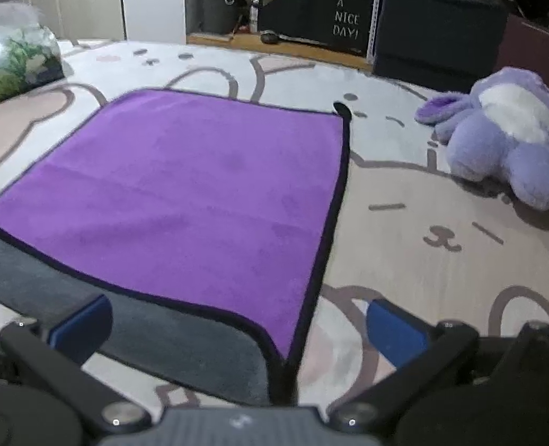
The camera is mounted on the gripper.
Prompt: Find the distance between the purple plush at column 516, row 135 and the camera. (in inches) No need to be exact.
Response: I'd estimate 13 inches.

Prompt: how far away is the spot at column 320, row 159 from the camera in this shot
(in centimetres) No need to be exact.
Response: It's roughly 38 centimetres from the lens.

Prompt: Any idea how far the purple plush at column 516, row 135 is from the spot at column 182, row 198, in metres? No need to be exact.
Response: Best guess: 0.33 metres.

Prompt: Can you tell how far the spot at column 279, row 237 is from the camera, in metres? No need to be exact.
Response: Looks like 0.30 metres.

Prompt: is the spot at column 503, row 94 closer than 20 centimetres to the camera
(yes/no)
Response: No

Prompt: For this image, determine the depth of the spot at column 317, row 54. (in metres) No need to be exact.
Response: 1.94 metres.

